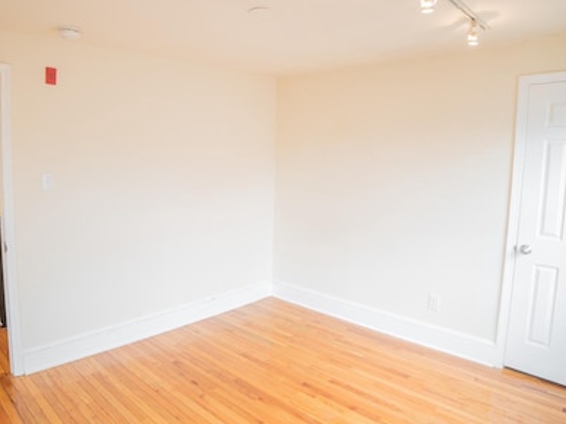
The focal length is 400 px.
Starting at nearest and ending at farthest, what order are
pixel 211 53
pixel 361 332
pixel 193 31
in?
pixel 193 31 → pixel 211 53 → pixel 361 332

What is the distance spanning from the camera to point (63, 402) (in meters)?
2.55

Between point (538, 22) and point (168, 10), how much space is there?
2194 millimetres

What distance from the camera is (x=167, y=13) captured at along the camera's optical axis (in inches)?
87.1

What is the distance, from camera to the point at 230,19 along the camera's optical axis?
234 cm

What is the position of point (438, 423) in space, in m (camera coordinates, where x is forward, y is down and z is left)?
(2.59, 1.26, -0.92)

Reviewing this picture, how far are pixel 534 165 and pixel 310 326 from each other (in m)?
2.26

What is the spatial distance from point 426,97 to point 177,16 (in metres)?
2.11

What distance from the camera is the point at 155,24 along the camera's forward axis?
2.39 m

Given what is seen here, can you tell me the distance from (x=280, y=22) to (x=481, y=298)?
2.55 meters

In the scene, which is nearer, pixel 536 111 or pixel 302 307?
pixel 536 111

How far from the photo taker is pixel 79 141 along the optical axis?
9.52 feet

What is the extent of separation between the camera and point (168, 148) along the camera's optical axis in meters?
3.48

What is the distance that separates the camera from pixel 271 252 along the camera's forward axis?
4663 millimetres

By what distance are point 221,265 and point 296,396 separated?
1.67 m

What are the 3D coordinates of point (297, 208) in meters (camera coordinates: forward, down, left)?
(4.38, -0.05, -0.14)

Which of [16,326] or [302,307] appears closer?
[16,326]

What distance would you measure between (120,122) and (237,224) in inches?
64.1

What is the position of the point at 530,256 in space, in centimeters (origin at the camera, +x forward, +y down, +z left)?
(308, 31, -176)

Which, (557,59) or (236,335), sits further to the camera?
(236,335)

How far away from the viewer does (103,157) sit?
3046 millimetres

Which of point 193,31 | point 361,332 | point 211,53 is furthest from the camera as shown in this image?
point 361,332

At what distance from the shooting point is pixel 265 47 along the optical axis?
3.00 metres
